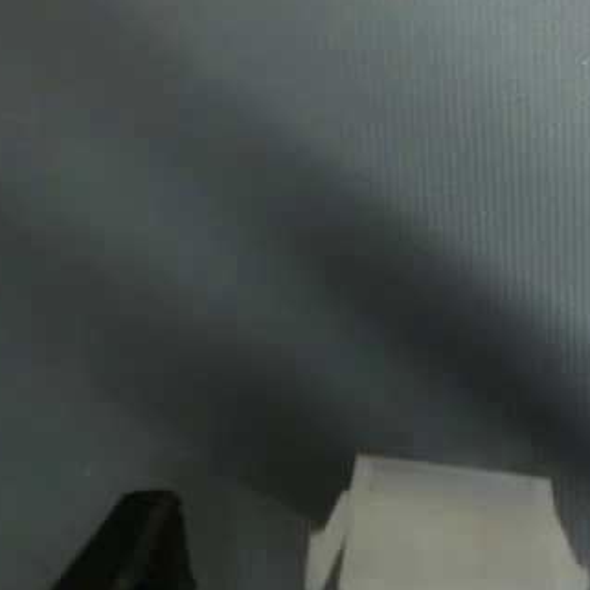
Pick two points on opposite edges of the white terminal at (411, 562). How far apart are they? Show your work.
Actual size ≈ 3.7 cm
Opposite edges: (307, 549), (589, 585)
Apparent size = sqrt((589 - 307)^2 + (585 - 549)^2) = 284 px
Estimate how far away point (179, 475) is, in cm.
14.7
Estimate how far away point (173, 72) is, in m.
0.133
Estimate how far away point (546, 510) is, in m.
0.142
